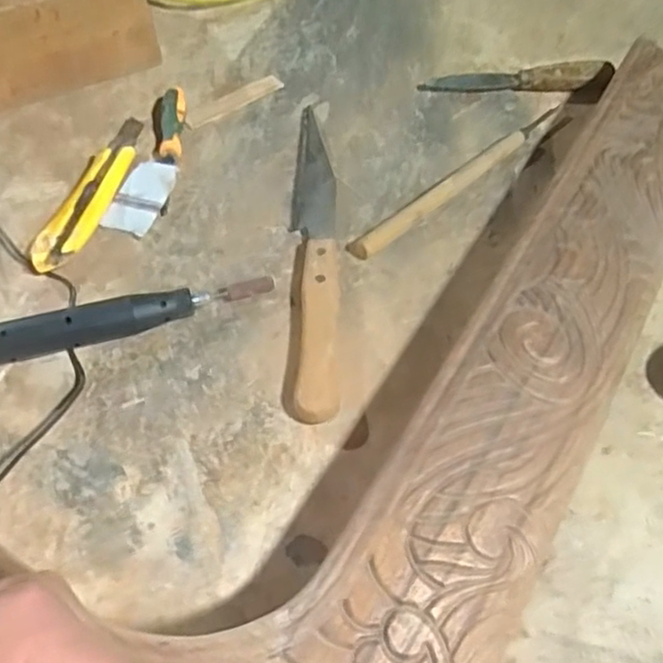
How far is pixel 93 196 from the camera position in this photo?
20.20 inches

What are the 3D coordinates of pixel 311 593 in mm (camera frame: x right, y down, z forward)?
(-10, 129, 317)

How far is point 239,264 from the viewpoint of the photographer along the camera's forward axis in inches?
19.40

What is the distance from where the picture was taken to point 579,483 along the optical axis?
389mm

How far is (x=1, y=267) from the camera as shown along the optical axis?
0.503m

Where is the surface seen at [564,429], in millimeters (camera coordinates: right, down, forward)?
(138, 58, 384)

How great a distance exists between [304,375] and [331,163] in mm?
212

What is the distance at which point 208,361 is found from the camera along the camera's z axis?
1.460 ft

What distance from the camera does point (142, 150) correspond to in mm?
560

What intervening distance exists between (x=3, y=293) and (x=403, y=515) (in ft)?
1.120

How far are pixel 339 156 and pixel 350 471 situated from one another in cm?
28.2

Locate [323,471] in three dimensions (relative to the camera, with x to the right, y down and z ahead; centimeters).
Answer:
(-0.5, 8.7, 40.1)

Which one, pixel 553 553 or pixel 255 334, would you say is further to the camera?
pixel 255 334

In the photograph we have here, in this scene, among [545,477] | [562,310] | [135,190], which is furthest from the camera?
[135,190]

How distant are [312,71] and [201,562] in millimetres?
462

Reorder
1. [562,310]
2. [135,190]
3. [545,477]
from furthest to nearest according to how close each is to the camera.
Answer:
1. [135,190]
2. [562,310]
3. [545,477]

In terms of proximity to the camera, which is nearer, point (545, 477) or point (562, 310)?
point (545, 477)

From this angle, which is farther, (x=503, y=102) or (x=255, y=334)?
(x=503, y=102)

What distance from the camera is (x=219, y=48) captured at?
0.647m

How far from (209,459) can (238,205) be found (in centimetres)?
21.8

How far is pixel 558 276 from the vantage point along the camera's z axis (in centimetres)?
43.3

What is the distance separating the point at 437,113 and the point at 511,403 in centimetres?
31.5

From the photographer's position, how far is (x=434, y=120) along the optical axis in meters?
0.582
